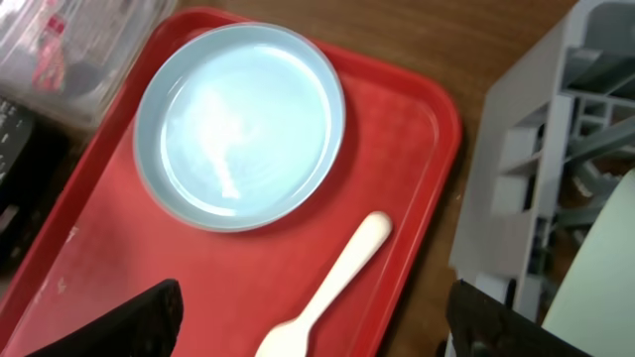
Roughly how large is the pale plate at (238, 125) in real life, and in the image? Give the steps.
Actual size ≈ 18.5 cm
Edge pixels: (169, 210), (309, 43)
Size in pixels = sqrt((309 - 169)^2 + (210 - 43)^2) = 218 px
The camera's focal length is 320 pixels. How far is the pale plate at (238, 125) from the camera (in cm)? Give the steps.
Depth = focal length * actual size / size in pixels = 320 * 18.5 / 218 = 27.2 cm
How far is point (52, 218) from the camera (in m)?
0.283
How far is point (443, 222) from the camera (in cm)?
25.5
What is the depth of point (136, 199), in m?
0.292
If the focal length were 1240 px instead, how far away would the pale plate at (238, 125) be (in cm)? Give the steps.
Depth = focal length * actual size / size in pixels = 1240 * 18.5 / 218 = 105.2 cm
